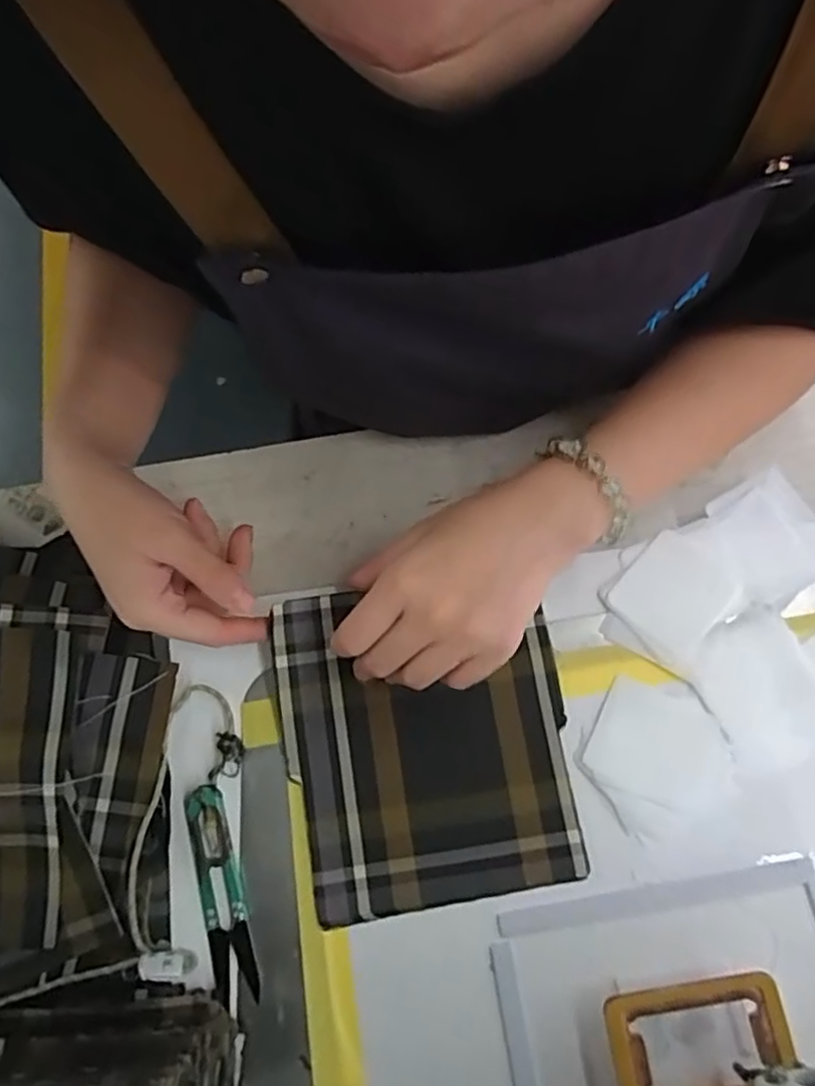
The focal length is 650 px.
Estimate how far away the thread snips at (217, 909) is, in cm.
33.6
